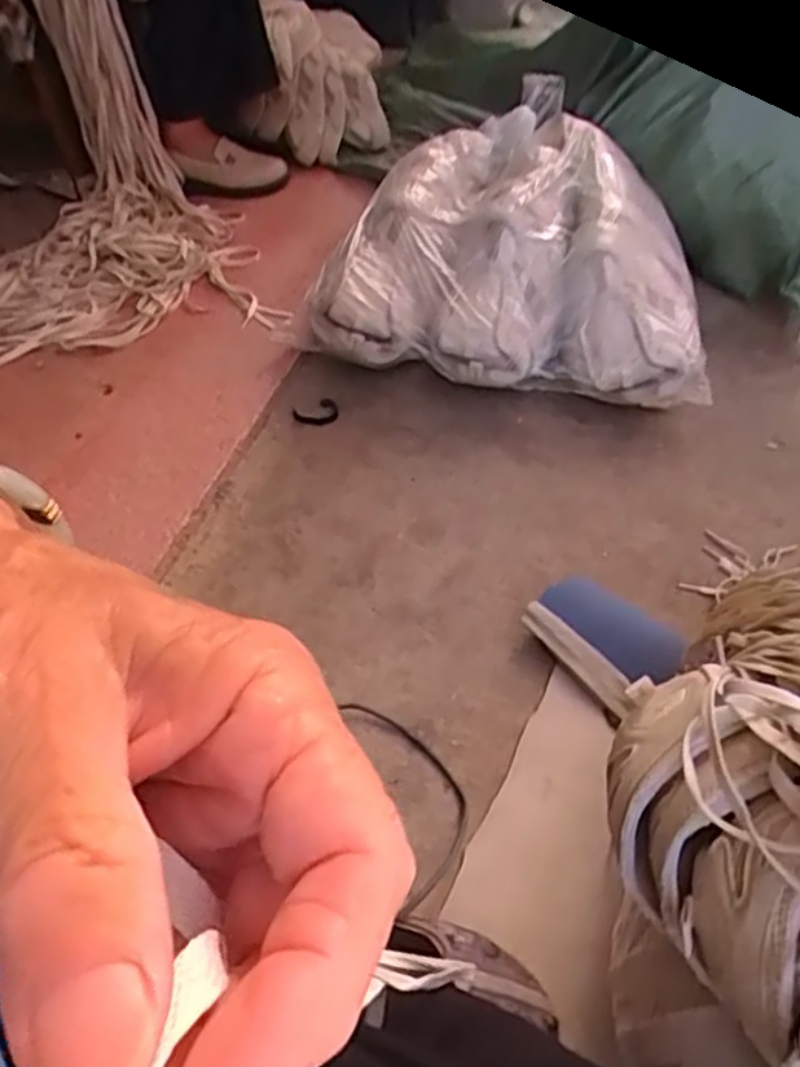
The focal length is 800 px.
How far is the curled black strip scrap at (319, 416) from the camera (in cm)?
101.6
